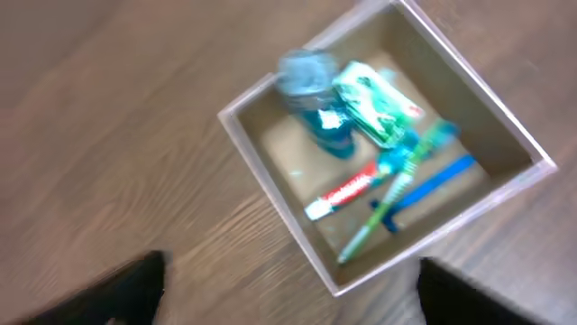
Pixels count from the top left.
<question>What move in the plane perpendicular to the gripper's axis makes the tool tip face the box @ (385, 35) head-on? Use m. Round it. Format: JSON Positive means left and up.</question>
<answer>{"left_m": -0.10, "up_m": 0.06}</answer>
<question>wrist camera: gripper needs up or down to point at the bottle? Format: JSON</question>
<answer>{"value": "up"}</answer>
<question>Would the bottle remain out ahead of the end effector after it moves 0.19 meters forward? Format: JSON</question>
<answer>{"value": false}</answer>
<question>Need the left-right offset of the green packet wrt the fingertips. Use m. Round it. Format: JSON Count left as positive.</question>
<answer>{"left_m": -0.10}</answer>
